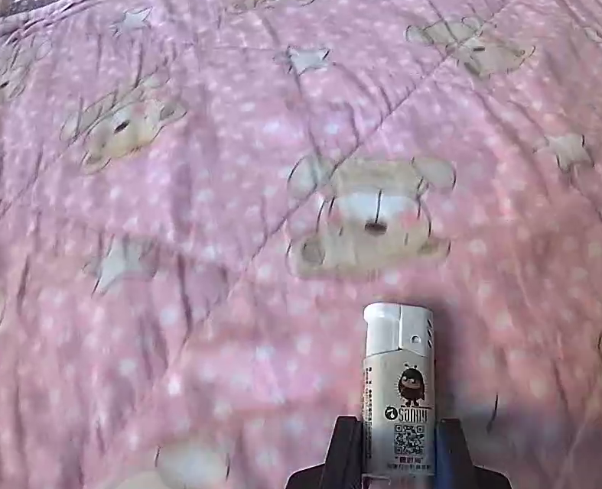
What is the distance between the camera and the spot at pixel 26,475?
11.9 cm.

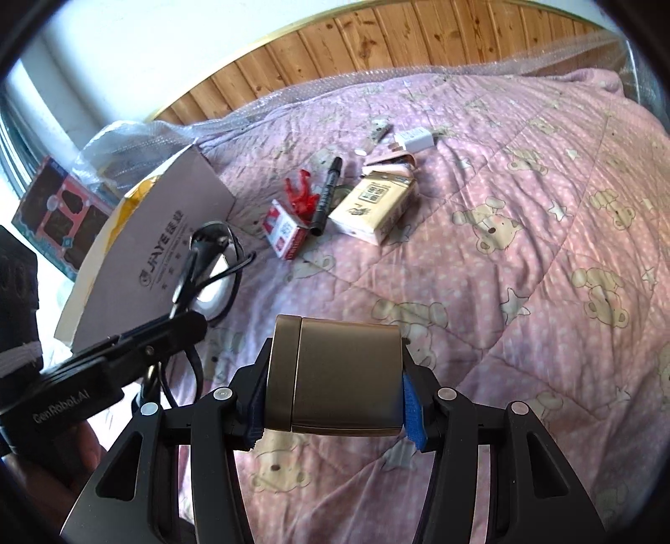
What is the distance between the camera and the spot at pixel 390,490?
11.6 cm.

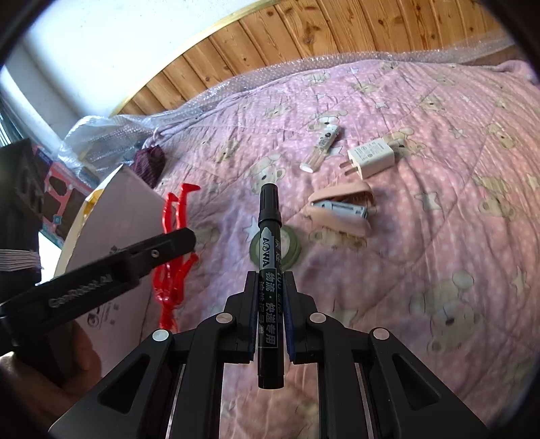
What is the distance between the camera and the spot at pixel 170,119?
54.3 cm.

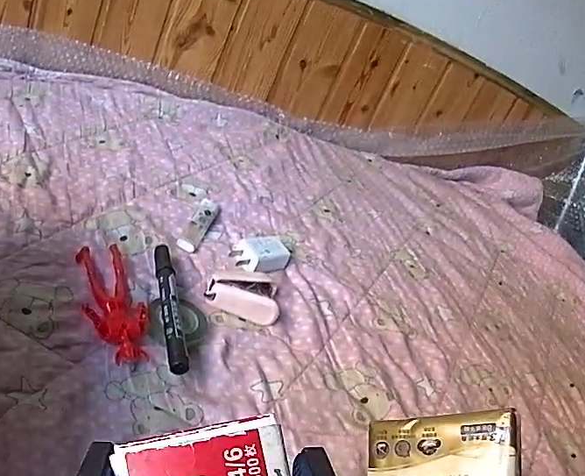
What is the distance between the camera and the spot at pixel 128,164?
56.8 cm.

